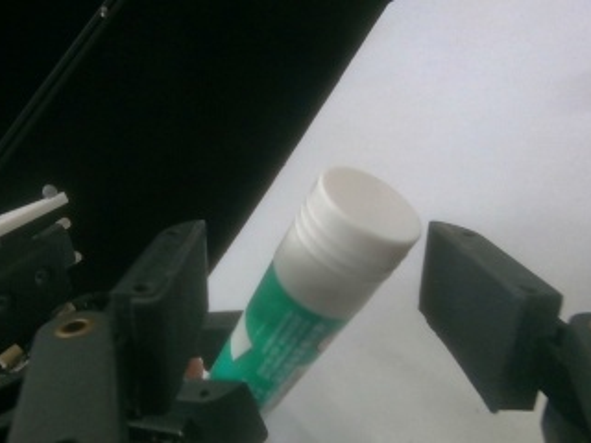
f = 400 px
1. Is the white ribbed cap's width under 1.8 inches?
yep
